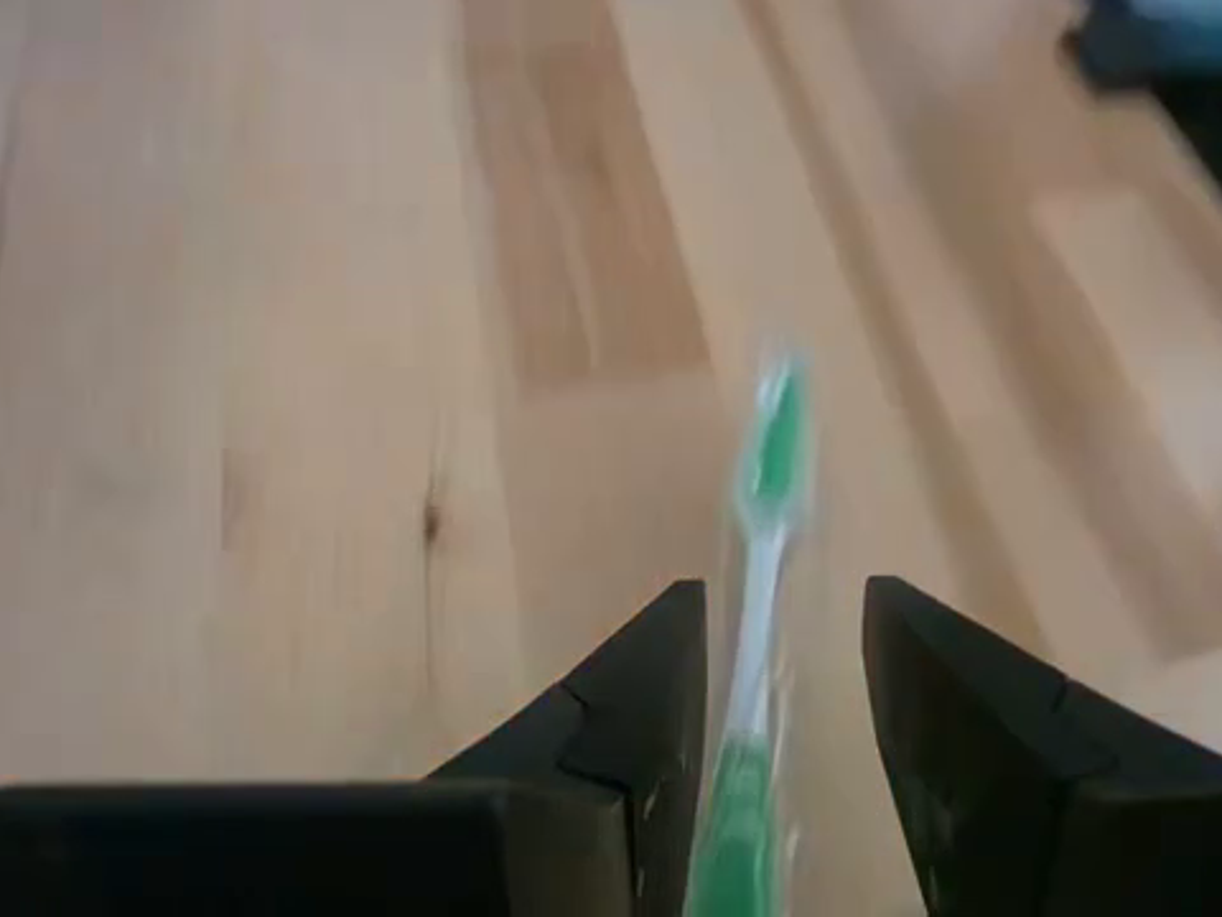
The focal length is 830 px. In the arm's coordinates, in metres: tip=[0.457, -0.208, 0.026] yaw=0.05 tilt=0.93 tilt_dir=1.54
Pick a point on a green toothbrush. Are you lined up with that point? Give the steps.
Green toothbrush: at (731, 869)
Going straight down, the gripper lands at: (761, 681)
Offset right in the image ≈ -0.005 m
Offset up in the image ≈ -0.028 m
Image right, in the arm's axes = (cos(yaw), sin(yaw)) = (cos(0.05), sin(0.05)) = (0.999, 0.050)
Image up, in the arm's axes = (-sin(yaw), cos(yaw)) = (-0.050, 0.999)
Move = offset right · image right + offset up · image up = -0.005 · (0.999, 0.050) + (-0.028) · (-0.050, 0.999) = (-0.004, -0.028) m
Target = tip + move = (0.457, -0.208) + (-0.004, -0.028) = (0.453, -0.236) m
Length of the move = √((-0.004)² + (-0.028)²) = 0.028 m
Lined up (within 0.02 m)? 0.028 ≥ 0.02, so no
